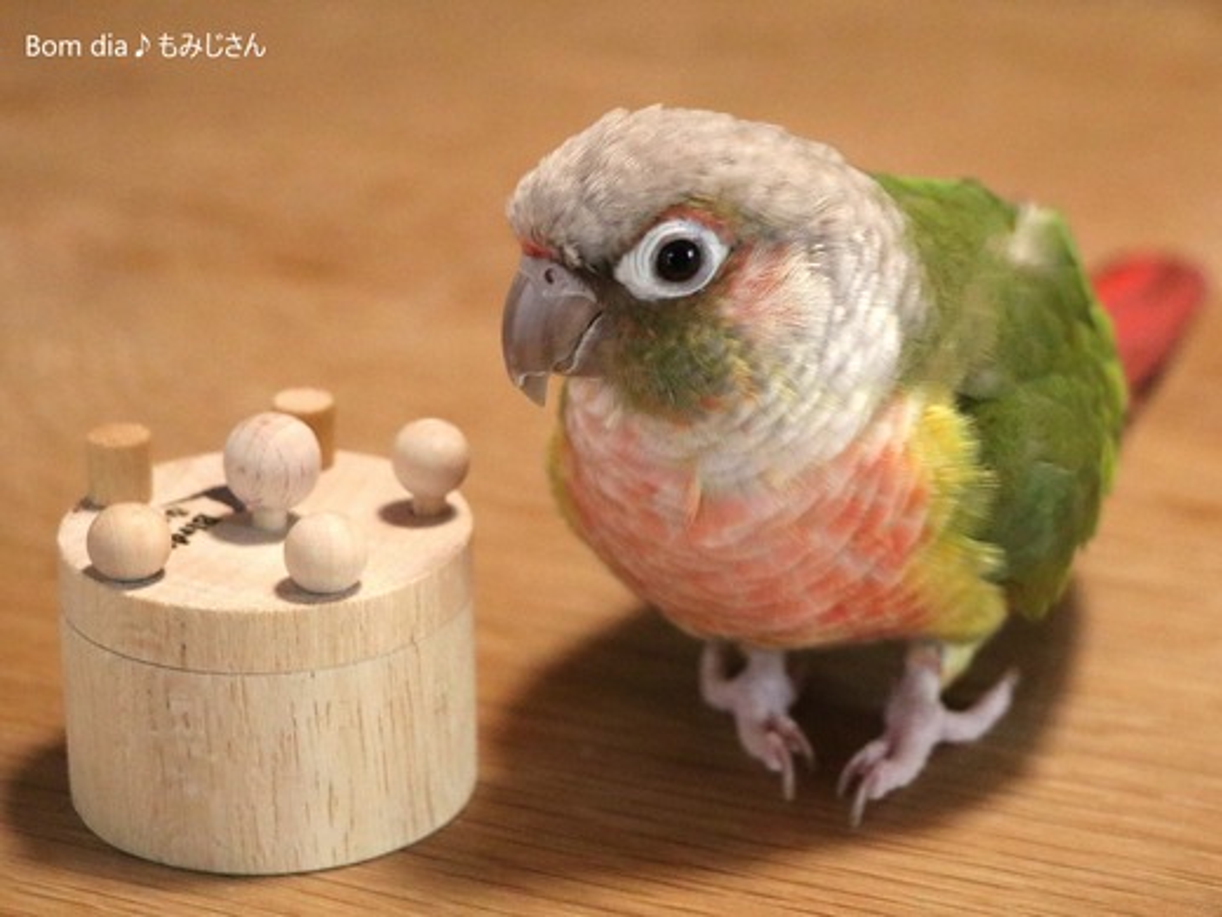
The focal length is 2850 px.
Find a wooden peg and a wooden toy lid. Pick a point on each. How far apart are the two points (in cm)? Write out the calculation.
Wooden peg: pixel (271, 466), depth ~ 40.5 cm
Wooden toy lid: pixel (257, 588), depth ~ 40.1 cm
Difference across the image ~ 1.7 cm
Depth difference = 40.5 - 40.1 = 0.4 cm
Distance = sqrt(difference across the image**2 + depth difference**2) = sqrt(1.7**2 + 0.4**2) = 1.7 cm
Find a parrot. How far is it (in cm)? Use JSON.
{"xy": [811, 410], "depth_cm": 40.9}
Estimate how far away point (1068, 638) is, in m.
0.490
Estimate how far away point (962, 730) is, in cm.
45.8
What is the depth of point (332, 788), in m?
0.409
